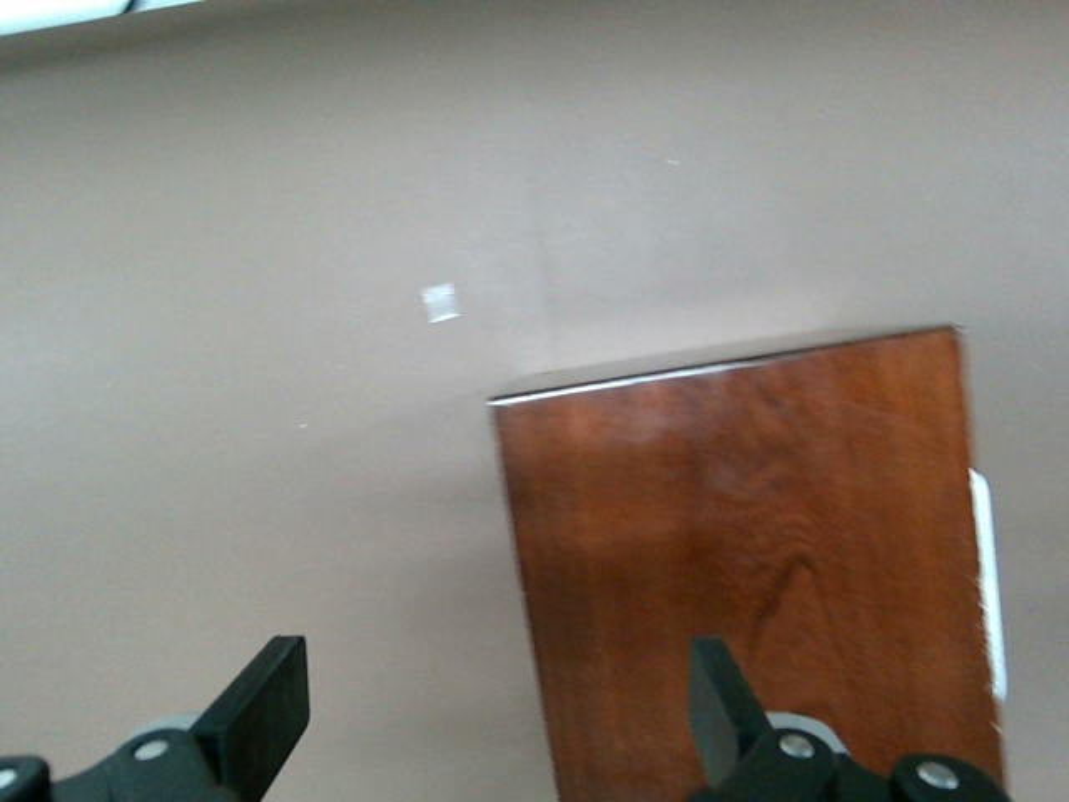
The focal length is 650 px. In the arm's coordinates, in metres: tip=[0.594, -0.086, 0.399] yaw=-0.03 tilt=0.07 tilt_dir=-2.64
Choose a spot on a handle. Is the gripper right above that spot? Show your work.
Handle: at (984, 585)
Going straight down, the gripper lands at: (544, 474)
Offset right in the image ≈ 0.243 m
Offset up in the image ≈ -0.066 m
Image right, in the arm's axes = (cos(yaw), sin(yaw)) = (cos(-0.03), sin(-0.03)) = (1.000, -0.030)
Image up, in the arm's axes = (-sin(yaw), cos(yaw)) = (0.030, 1.000)
Move = offset right × image right + offset up × image up = 0.243 × (1.000, -0.030) + (-0.066) × (0.030, 1.000) = (0.241, -0.073) m
Goal = tip + move = (0.594, -0.086) + (0.241, -0.073) = (0.835, -0.159) m
Length of the move = √(0.241² + (-0.073)²) = 0.252 m
Lined up (within 0.02 m)? 0.252 ≥ 0.02, so no
